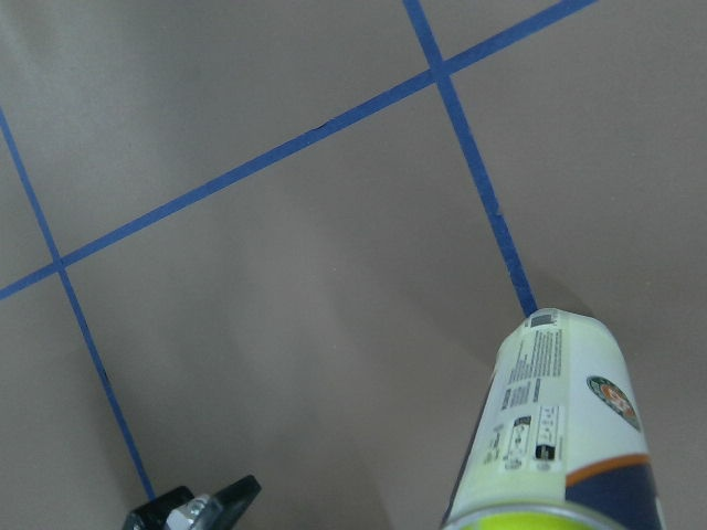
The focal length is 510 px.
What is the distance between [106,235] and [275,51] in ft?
0.766

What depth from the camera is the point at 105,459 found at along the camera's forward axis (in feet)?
1.699

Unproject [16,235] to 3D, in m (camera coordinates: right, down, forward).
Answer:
(-0.341, -0.028, 0.513)

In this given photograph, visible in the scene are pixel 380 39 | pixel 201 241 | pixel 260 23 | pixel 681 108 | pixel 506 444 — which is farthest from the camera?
pixel 201 241

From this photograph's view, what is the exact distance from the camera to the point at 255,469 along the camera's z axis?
0.452 meters

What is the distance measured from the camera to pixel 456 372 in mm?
373

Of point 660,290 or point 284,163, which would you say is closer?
point 660,290

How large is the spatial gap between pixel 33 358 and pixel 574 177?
0.543 metres

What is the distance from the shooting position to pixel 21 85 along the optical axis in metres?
0.479

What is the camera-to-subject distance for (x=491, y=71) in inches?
13.14

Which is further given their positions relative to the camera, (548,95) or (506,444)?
(548,95)

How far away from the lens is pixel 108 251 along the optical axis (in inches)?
18.63

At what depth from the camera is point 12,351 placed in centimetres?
54.3

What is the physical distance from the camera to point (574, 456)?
0.185 meters

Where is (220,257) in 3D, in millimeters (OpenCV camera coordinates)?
(-113, -5, 431)

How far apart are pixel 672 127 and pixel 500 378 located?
185 mm

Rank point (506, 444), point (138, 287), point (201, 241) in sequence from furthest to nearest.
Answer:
point (138, 287)
point (201, 241)
point (506, 444)

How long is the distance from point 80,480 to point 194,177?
0.358 m

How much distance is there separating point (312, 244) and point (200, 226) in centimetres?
10.5

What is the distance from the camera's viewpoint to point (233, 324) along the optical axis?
1.432ft

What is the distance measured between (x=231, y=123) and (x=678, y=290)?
0.339 metres

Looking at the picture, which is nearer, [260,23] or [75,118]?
[260,23]

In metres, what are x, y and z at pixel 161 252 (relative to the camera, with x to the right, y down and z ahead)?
(-0.170, -0.010, 0.452)
